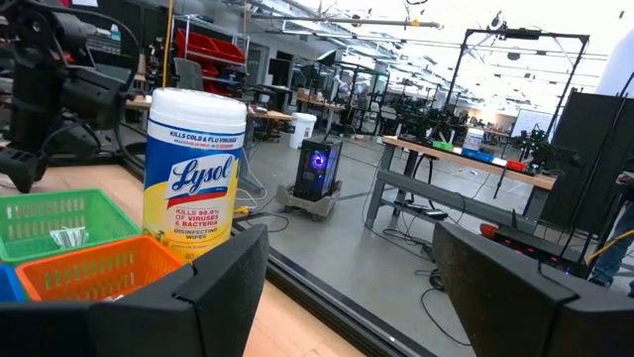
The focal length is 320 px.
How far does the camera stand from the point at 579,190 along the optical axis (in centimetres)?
211.5

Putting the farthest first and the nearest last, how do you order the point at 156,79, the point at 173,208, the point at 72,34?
the point at 156,79 > the point at 72,34 > the point at 173,208

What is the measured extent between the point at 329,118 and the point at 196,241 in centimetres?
466.3

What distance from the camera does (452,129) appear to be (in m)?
2.15

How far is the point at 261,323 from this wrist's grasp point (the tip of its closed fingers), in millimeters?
276

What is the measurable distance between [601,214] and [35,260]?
2795 mm

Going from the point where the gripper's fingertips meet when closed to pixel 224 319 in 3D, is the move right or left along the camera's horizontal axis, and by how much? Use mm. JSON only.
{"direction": "left", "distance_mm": 31}

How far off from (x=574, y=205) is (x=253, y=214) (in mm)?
2220

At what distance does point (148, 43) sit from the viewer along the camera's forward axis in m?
3.53

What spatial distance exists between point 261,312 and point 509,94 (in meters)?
4.26

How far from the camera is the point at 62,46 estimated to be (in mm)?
423

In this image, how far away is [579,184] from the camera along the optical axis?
2116 mm

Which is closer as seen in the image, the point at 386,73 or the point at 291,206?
the point at 291,206

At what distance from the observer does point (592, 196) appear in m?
2.11

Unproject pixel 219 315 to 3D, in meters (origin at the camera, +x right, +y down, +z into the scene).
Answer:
(-0.021, 0.029, 0.068)

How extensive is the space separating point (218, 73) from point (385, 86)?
2401mm

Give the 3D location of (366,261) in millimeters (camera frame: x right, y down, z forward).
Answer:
(310, 531, 2105)

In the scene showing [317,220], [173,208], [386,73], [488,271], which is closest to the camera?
[488,271]

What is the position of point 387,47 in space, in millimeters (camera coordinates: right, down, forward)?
(1020, -1961, 4725)

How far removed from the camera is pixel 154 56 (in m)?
3.31

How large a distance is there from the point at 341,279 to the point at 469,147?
1137 mm

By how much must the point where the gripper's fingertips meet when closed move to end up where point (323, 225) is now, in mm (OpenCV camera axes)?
(26, 333, 2388)

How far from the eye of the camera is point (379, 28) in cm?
466.7

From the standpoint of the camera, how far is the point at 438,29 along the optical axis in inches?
170.10

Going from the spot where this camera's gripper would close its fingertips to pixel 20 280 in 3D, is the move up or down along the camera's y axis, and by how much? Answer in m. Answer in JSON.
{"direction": "down", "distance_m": 0.061}

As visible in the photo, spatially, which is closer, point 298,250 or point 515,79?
point 298,250

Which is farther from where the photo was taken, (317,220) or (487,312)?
(317,220)
